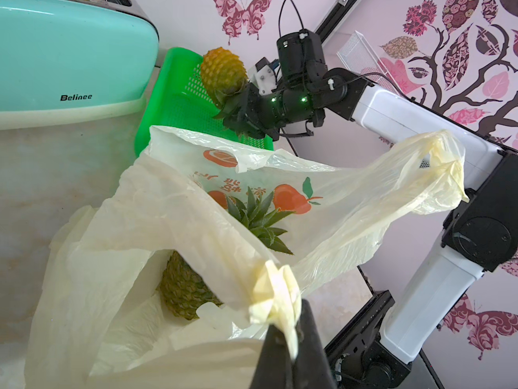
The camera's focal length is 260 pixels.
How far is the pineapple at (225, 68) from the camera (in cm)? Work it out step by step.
Physical size ~ 9.0 cm
Edge pixels: (205, 88), (238, 57)
Apparent size = sqrt((238 - 205)**2 + (88 - 57)**2) = 45 px
Distance = focal length * physical size / apparent size = 260 * 9.0 / 45 = 52.0 cm
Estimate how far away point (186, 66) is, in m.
0.624
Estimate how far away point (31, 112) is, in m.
0.373
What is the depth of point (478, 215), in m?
0.308
